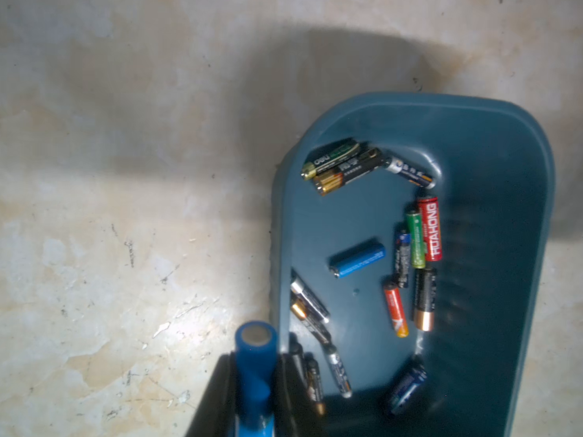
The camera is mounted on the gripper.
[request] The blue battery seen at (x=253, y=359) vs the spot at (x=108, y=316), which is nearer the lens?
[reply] blue battery seen at (x=253, y=359)
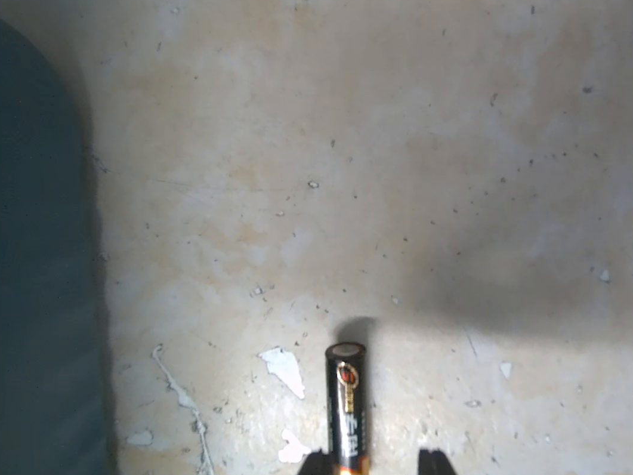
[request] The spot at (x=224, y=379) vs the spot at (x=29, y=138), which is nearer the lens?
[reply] spot at (x=29, y=138)
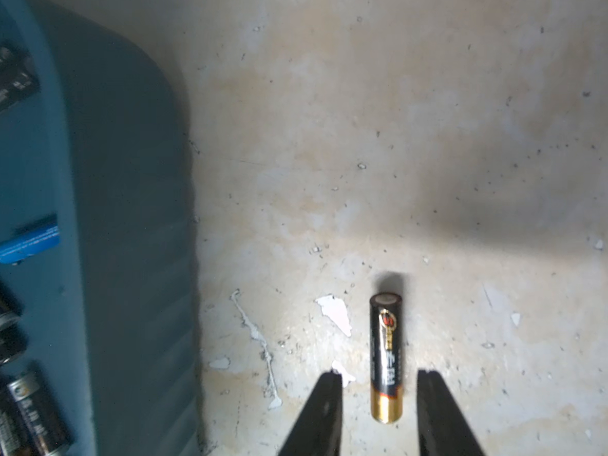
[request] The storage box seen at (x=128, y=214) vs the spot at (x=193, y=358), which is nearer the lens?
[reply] storage box seen at (x=128, y=214)
